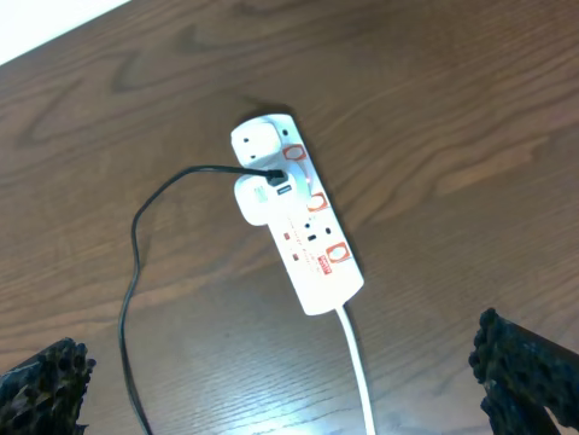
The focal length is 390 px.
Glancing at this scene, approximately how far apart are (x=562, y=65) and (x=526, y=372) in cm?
43.9

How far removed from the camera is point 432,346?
0.40 meters

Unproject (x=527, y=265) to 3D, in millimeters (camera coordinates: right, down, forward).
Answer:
(232, 47, 395)

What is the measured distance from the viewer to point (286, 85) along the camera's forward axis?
0.43 metres

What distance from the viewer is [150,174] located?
437 millimetres

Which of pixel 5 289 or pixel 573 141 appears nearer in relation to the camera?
pixel 573 141

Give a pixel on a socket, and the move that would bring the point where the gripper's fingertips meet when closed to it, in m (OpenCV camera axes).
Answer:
[306, 236], offset (0.023, -0.016, 0.295)

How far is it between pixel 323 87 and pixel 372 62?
57 millimetres

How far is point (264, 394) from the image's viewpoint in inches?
16.05

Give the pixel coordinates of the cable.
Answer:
(135, 248)

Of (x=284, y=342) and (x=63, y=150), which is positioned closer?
(x=284, y=342)

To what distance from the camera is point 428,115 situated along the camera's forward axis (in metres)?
0.42

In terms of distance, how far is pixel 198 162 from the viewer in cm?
43.3

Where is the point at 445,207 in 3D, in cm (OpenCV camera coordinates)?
(15.7, -1.0, 40.7)

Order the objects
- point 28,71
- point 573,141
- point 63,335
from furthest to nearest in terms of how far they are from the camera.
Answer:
point 28,71
point 63,335
point 573,141

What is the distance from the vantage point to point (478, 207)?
0.40 m

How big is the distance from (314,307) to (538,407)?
312 millimetres

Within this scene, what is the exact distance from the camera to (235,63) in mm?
438

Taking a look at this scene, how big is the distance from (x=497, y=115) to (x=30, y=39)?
0.54 m
